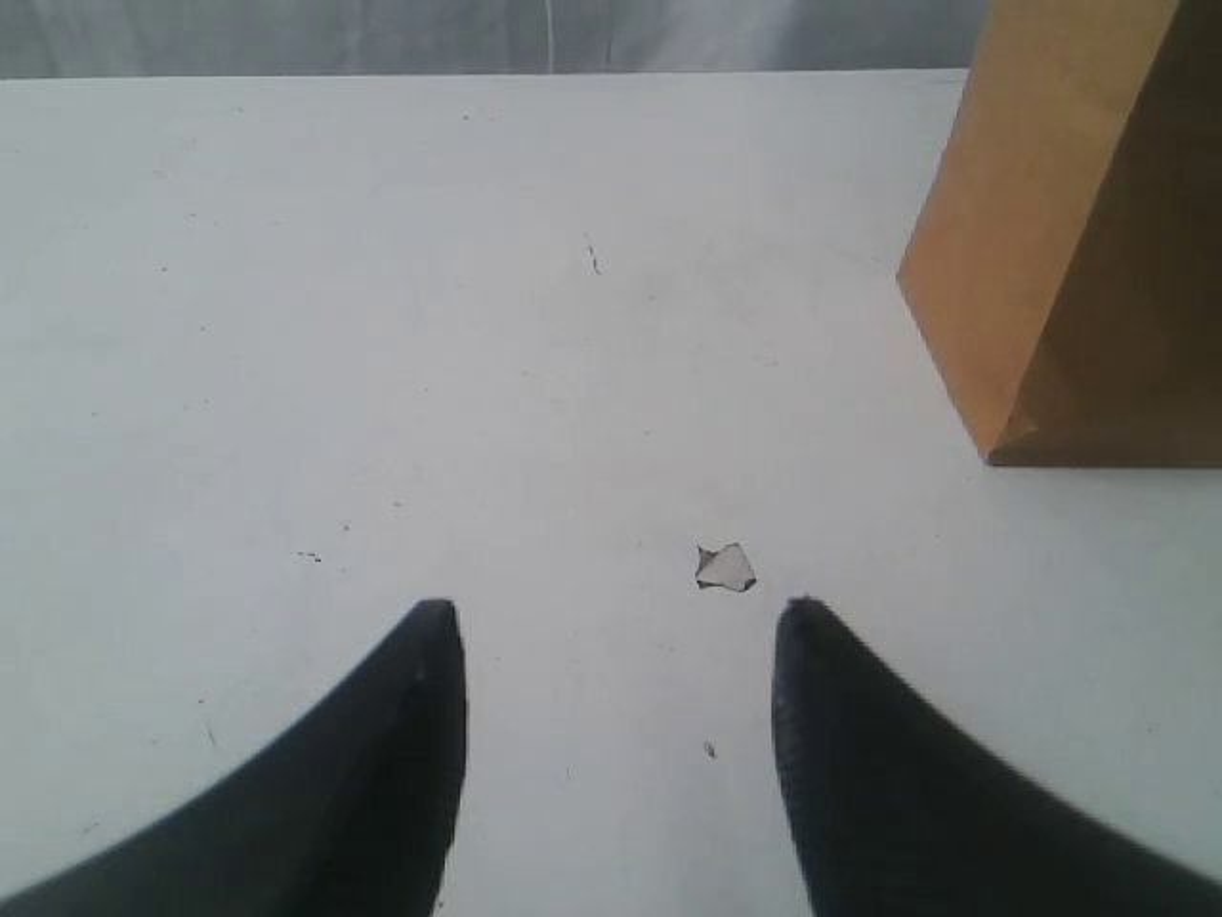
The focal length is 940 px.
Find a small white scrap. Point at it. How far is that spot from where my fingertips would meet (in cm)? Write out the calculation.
Where the fingertips would meet: pixel (620, 666), depth ≈ 12.0 cm
Small white scrap: pixel (724, 566), depth ≈ 34.2 cm
Ahead = object depth - fingertip depth = 34.2 - 12.0 = 22.2 cm
Right of the fingertips ≈ 4.1 cm
Down from the fingertips ≈ 2.3 cm
Distance = sqrt(ahead^2 + right^2 + down^2) = sqrt(22.2^2 + 4.1^2 + 2.3^2) = 22.7 cm
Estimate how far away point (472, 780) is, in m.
0.271
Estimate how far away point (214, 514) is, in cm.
35.3
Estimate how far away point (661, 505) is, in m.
0.366
